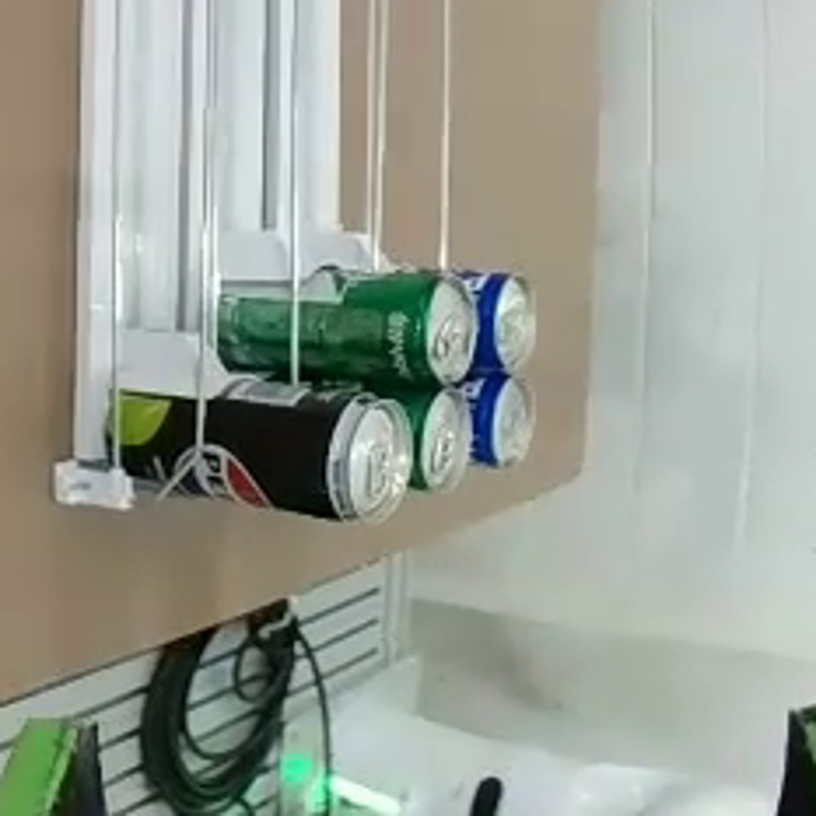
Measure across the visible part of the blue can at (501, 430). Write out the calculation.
Physical span: about 4.8 cm
Opposite edges: (498, 375), (504, 463)
Span in the image = sqrt((504 - 498)^2 + (463 - 375)^2) = 88 px
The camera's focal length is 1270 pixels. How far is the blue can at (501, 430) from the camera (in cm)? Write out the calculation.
Depth = focal length * physical span / span in the image = 1270 * 4.8 / 88 = 69.3 cm
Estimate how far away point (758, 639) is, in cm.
195.2
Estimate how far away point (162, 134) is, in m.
0.617
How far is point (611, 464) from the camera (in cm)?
213.4
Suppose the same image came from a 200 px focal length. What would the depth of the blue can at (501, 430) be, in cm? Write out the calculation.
Depth = focal length * physical span / span in the image = 200 * 4.8 / 88 = 10.9 cm
